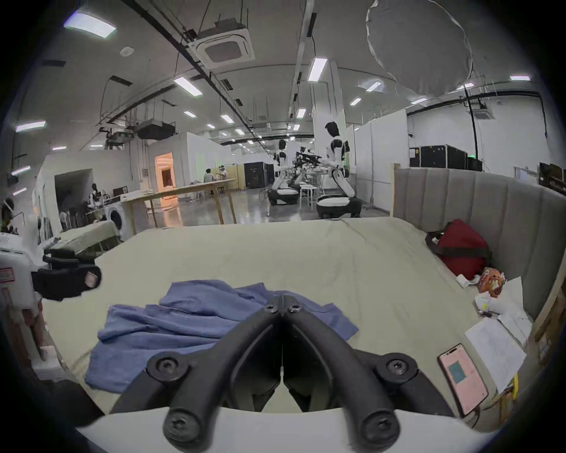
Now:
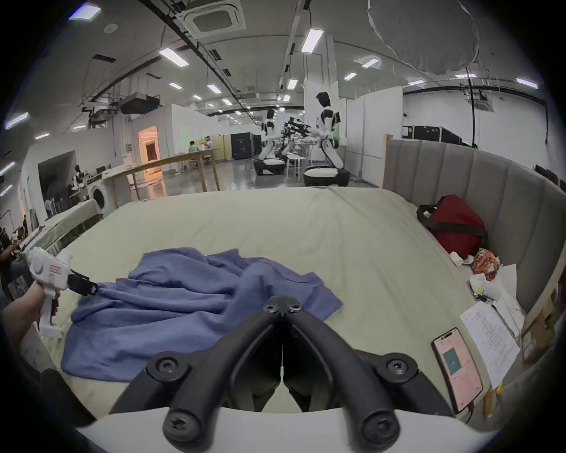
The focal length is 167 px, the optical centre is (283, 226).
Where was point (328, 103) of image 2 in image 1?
[337, 133]
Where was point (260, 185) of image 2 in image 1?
[274, 215]
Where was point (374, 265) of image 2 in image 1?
[386, 293]
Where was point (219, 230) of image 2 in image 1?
[243, 263]
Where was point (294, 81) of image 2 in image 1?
[303, 110]
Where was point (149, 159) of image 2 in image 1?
[165, 185]
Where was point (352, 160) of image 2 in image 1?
[363, 187]
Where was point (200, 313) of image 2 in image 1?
hidden
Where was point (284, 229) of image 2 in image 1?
[304, 263]
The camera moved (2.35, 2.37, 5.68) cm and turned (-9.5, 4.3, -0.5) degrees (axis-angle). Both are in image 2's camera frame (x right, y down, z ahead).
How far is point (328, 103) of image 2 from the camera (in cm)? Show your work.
In image 1: (337, 133)
Lens distortion: too large to triangulate
Estimated depth ~ 194.5 cm
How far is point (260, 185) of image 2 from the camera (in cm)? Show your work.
In image 1: (274, 215)
Lens distortion: small
With the camera's turn undone = (274, 215) rotated by (9.5, -4.3, 0.5) degrees = (261, 186)
Parallax in x = 261 - 260 = 1 px, too small to triangulate
Estimated depth ~ 303.7 cm
